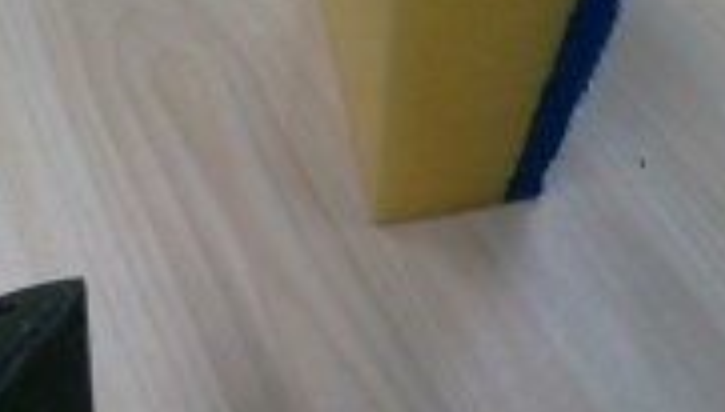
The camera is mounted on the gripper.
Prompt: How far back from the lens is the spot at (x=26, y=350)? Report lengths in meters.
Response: 0.079 meters

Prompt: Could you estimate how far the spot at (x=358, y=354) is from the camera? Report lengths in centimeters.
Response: 15.1 centimeters

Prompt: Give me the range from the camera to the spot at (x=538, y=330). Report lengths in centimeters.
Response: 15.4 centimeters

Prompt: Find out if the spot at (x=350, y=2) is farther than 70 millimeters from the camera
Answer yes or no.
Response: yes

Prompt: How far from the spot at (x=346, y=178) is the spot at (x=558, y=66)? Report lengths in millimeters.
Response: 52 millimeters

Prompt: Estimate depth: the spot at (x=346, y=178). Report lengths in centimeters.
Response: 16.8 centimeters

